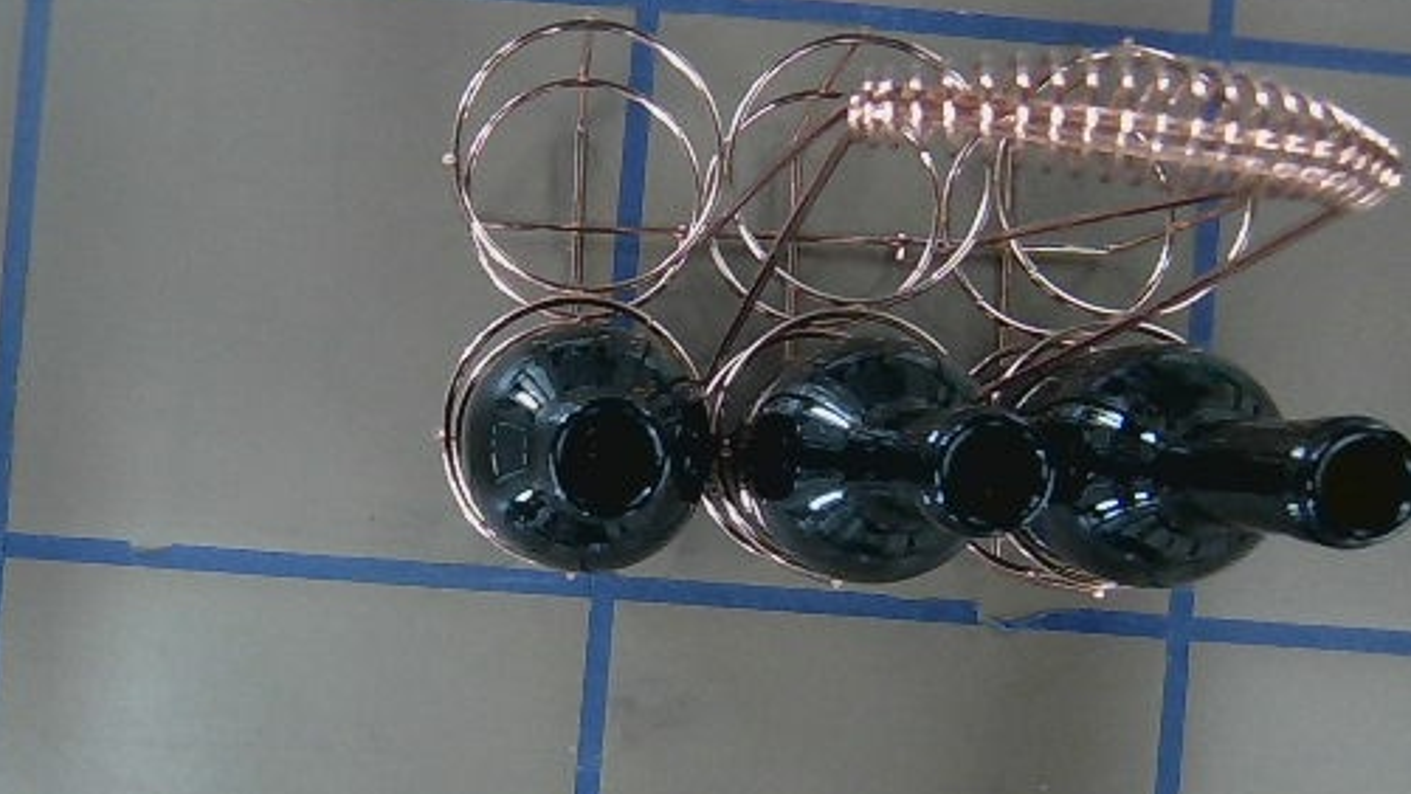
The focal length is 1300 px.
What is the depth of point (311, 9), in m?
0.520
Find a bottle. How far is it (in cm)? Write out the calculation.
Position in the image: (1181, 465)
Endpoints: (1218, 359), (1227, 561)
Size in the image = √((1227 - 1218)² + (561 - 359)²) = 202 px
Actual size ≈ 5.7 cm
Distance = focal length · actual size / size in the image = 1300 · 5.7 / 202 = 36.7 cm
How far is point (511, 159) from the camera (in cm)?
52.5
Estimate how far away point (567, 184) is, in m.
0.525
